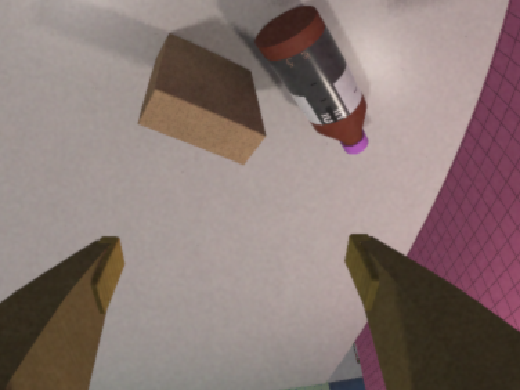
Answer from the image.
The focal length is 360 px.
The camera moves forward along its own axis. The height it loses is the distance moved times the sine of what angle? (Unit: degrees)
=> 44°
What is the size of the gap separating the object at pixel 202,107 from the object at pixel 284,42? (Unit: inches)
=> 0.9 inches
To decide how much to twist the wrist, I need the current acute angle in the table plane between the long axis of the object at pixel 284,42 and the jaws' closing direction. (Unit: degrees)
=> 55°
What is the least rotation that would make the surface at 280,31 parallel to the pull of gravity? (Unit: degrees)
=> 0°
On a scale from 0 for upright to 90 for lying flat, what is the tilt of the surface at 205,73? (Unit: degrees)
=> 0°
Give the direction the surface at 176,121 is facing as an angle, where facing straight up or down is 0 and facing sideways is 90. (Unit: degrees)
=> 0°
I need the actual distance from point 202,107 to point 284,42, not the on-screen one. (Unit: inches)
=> 3.4 inches
